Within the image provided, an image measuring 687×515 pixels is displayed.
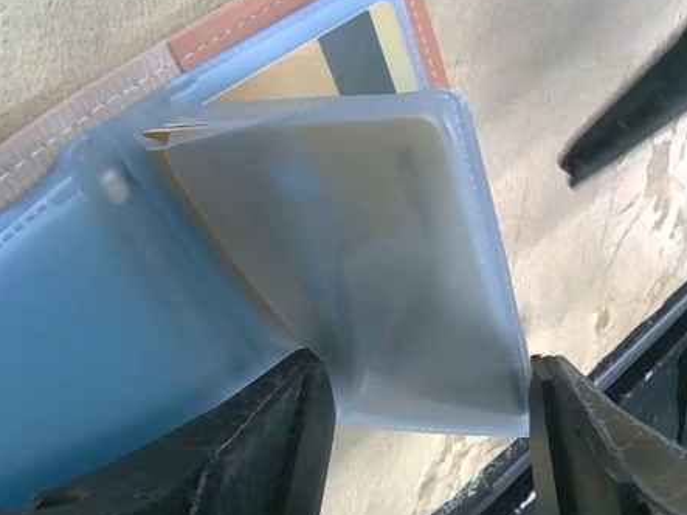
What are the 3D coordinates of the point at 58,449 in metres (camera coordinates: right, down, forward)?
(-0.050, 0.034, 0.129)

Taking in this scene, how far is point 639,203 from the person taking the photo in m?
0.29

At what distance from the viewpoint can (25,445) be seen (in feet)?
0.41

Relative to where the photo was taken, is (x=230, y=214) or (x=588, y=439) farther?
(x=230, y=214)

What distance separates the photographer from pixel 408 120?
96 millimetres

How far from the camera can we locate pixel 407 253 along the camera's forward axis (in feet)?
0.37

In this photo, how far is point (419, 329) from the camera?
12.6 cm

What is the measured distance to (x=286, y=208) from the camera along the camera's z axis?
0.385 ft

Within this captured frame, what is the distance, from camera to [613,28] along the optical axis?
0.754ft

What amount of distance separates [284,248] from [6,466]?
0.06m

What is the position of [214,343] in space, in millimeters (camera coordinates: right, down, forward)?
(-26, 18, 146)

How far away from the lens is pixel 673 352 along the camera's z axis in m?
0.36

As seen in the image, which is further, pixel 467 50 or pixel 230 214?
pixel 467 50

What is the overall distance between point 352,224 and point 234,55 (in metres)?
0.05

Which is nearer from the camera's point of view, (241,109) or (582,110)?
(241,109)

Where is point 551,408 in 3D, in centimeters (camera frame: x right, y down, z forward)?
(3.7, 2.7, 11.4)

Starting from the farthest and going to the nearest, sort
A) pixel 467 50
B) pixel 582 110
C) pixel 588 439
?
pixel 582 110, pixel 467 50, pixel 588 439

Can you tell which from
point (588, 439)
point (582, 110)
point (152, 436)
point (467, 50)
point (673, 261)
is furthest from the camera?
point (673, 261)

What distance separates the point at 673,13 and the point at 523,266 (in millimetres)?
132

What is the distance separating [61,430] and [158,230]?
0.128 ft

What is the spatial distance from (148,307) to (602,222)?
19.6cm

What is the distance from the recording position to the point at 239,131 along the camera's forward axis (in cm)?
11.0

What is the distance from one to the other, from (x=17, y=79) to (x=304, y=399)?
0.229 ft
